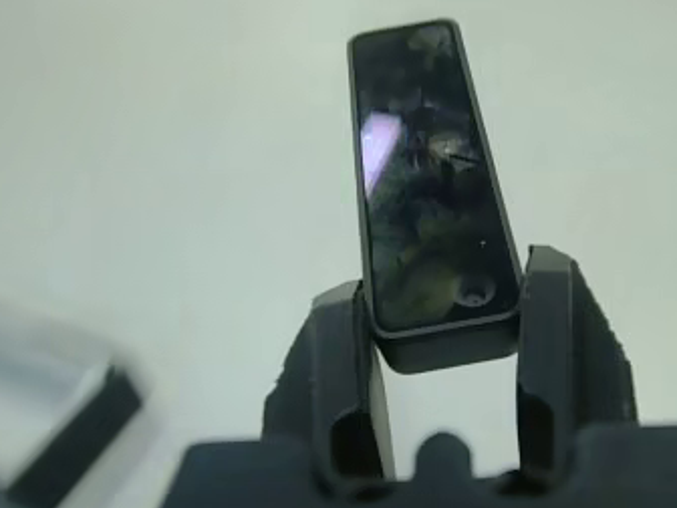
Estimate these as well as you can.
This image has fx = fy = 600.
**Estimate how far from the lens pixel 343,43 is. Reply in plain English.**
Roughly 41.7 centimetres from the viewpoint.

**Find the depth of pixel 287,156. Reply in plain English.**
Somewhere near 32.3 centimetres.

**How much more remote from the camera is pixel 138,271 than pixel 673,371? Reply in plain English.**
Depth difference is 8.1 centimetres.

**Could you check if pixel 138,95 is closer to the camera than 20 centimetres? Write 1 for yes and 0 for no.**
0

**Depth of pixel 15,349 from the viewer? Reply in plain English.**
About 21.8 centimetres from the camera.

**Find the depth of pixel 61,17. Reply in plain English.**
Depth: 50.0 centimetres.

